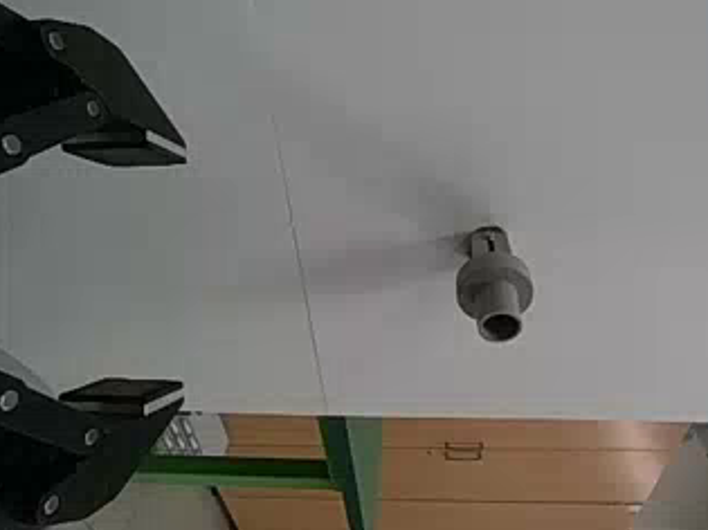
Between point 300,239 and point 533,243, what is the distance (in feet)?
0.79

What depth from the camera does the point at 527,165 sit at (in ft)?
1.42

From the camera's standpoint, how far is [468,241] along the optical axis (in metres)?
0.49

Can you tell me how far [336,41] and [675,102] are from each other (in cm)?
28.5

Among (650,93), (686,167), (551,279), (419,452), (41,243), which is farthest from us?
(419,452)

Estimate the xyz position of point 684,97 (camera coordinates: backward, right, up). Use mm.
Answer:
(-381, 274, 139)

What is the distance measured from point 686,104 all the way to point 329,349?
44.7 centimetres

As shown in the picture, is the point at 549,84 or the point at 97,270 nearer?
the point at 549,84

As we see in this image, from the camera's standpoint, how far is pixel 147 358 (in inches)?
25.64

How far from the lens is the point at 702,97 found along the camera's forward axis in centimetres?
37.9

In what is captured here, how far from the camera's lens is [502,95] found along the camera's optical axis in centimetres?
39.9

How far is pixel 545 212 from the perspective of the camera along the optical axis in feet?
1.50

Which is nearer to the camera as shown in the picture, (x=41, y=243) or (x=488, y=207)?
(x=488, y=207)

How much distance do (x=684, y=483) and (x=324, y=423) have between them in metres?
2.23

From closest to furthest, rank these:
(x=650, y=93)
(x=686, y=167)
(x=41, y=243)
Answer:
(x=650, y=93)
(x=686, y=167)
(x=41, y=243)

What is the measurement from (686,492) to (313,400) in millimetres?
2383

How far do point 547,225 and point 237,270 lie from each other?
0.33 meters

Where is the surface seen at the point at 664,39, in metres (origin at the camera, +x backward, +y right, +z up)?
(-0.358, 0.240, 0.175)

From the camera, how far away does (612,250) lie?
477 millimetres

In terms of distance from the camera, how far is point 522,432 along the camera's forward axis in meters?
1.55

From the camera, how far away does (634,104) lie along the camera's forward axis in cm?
38.9

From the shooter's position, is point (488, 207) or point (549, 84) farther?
point (488, 207)

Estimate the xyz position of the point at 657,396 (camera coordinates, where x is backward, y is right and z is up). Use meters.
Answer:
(-0.599, 0.396, -0.171)
